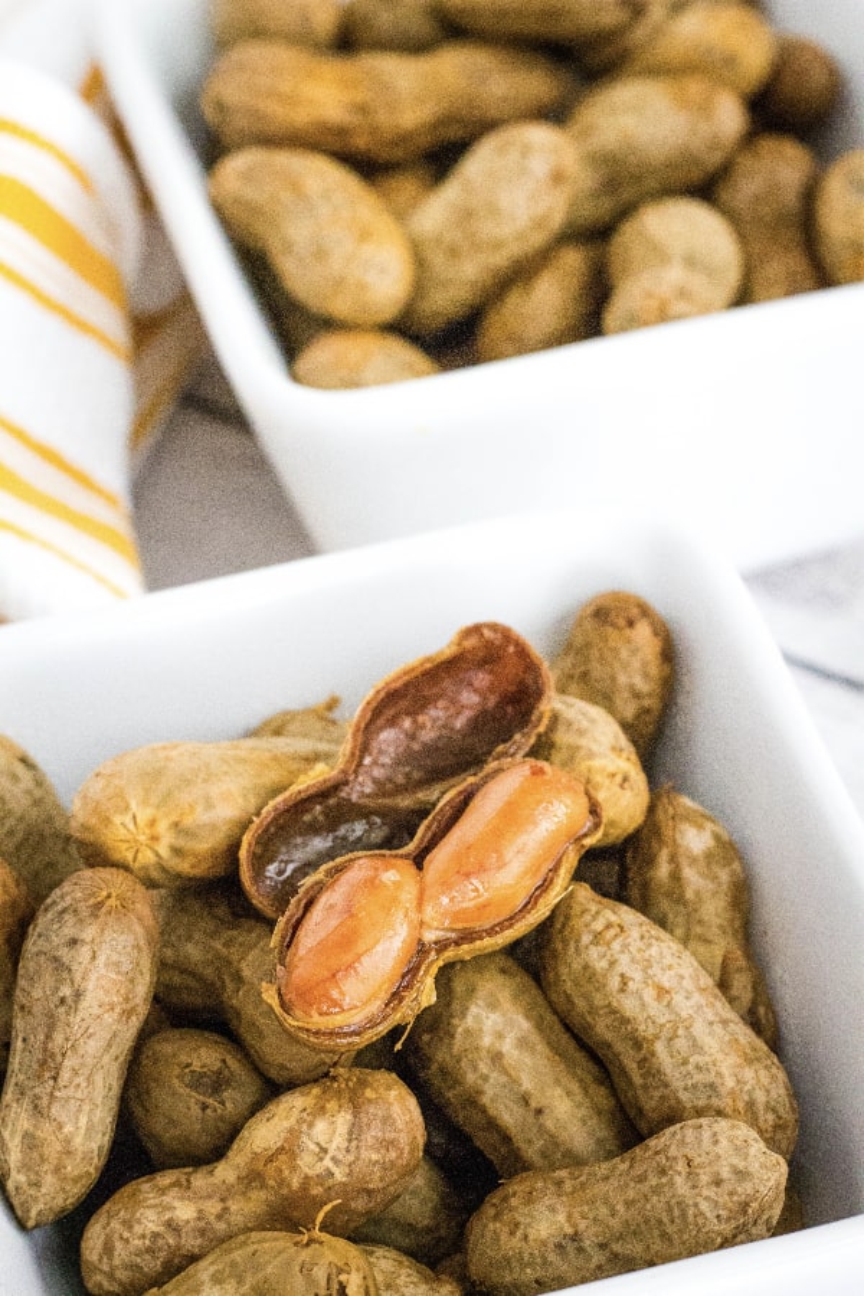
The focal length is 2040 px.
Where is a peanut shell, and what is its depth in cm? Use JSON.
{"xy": [660, 1021], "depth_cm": 20.4}
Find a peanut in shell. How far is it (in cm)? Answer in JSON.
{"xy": [378, 95], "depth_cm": 30.1}
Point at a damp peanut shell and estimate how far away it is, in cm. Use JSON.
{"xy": [401, 758], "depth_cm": 21.7}
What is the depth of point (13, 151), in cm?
28.7
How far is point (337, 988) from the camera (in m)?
0.194
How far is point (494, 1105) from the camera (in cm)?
20.3
